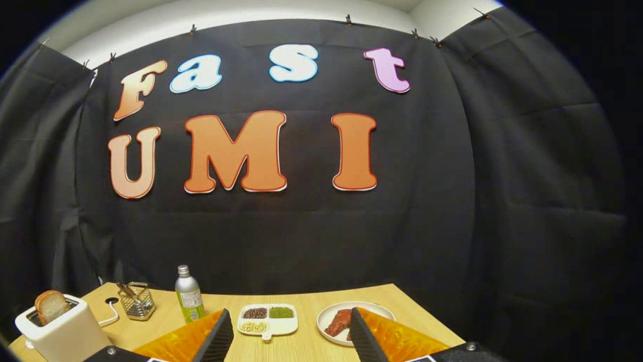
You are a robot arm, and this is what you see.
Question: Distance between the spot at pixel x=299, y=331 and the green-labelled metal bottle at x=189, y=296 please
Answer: I get 29.2 centimetres.

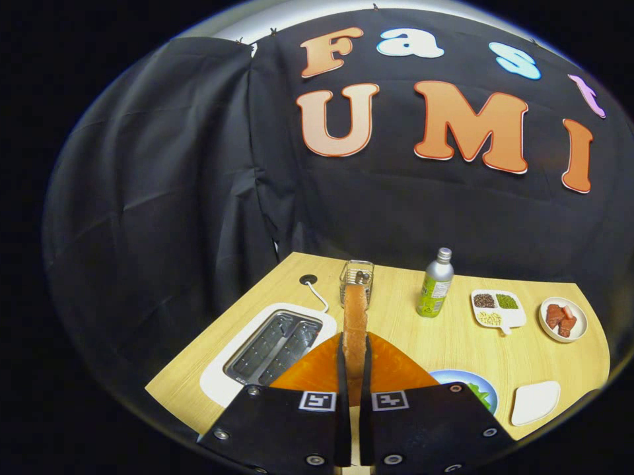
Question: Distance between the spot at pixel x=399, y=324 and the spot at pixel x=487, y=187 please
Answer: I get 52.1 centimetres.

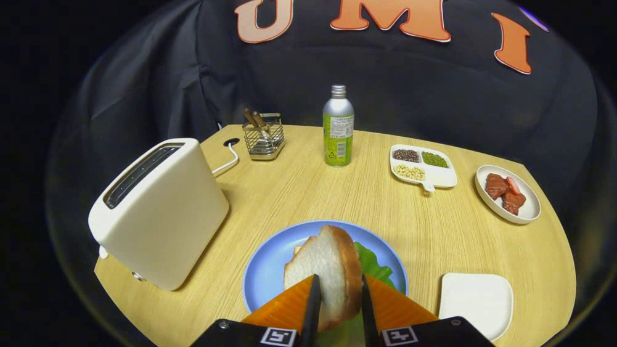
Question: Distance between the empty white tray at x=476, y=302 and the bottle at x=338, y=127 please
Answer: I get 42.7 centimetres.

